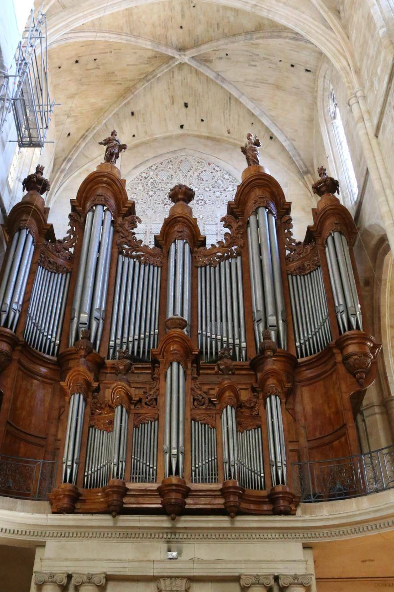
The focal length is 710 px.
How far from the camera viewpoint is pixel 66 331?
11549 mm

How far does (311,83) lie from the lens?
53.6ft

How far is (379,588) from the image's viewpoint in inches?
406

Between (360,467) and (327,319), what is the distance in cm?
249

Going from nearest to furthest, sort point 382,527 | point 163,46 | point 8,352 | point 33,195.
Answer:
1. point 382,527
2. point 8,352
3. point 33,195
4. point 163,46

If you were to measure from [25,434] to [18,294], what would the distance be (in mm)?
2259

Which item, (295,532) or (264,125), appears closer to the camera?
(295,532)

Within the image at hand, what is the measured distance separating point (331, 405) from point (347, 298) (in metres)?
1.72

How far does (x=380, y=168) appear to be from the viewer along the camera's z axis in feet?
36.0

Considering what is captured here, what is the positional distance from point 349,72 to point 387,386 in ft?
18.7

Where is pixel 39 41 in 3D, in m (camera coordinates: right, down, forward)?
(-3.07, -4.95, 13.58)

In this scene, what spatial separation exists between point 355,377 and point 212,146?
961cm

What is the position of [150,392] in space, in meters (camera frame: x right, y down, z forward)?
(-0.67, 1.38, 10.20)

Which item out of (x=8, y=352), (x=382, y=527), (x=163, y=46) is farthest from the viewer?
(x=163, y=46)

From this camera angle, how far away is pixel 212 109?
17884 mm

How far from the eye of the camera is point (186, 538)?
30.3ft

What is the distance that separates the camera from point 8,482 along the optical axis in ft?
32.2

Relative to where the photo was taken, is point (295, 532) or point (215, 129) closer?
point (295, 532)

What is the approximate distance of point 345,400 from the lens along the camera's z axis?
10255 mm

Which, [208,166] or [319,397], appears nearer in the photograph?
[319,397]

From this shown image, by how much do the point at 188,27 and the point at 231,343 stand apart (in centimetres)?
863

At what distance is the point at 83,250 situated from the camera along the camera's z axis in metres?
12.5

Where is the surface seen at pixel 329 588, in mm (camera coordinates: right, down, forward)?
(1924, 4232, 10389)
